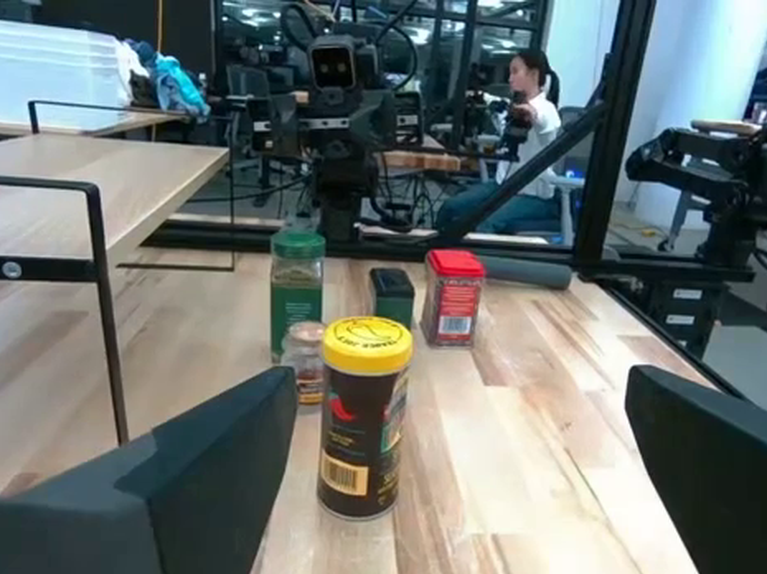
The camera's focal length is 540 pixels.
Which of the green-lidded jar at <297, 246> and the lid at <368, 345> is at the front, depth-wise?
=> lid
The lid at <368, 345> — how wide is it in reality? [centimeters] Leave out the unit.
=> 4.6
